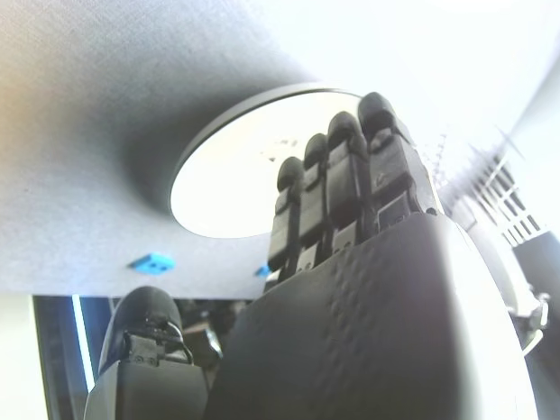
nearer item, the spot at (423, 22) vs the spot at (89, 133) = the spot at (89, 133)
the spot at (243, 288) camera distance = 58 cm
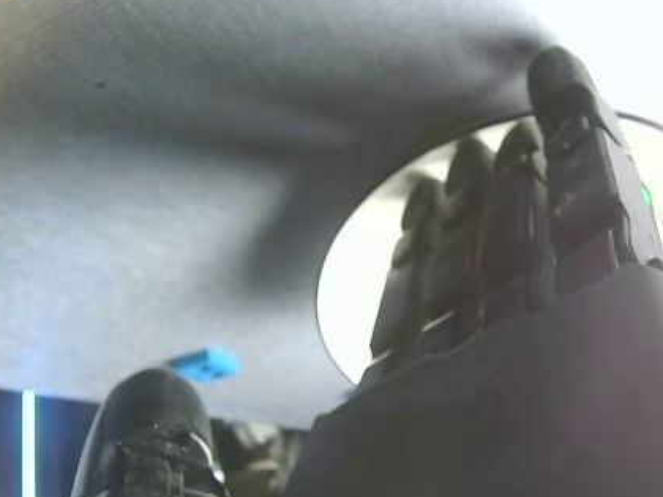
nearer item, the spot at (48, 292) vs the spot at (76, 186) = the spot at (76, 186)
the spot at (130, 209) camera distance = 19 cm
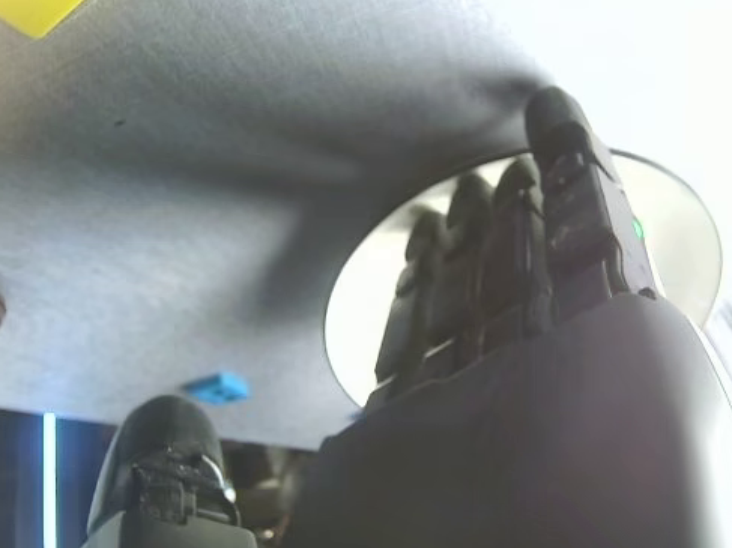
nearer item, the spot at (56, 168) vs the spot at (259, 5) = the spot at (259, 5)
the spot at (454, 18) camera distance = 14 cm
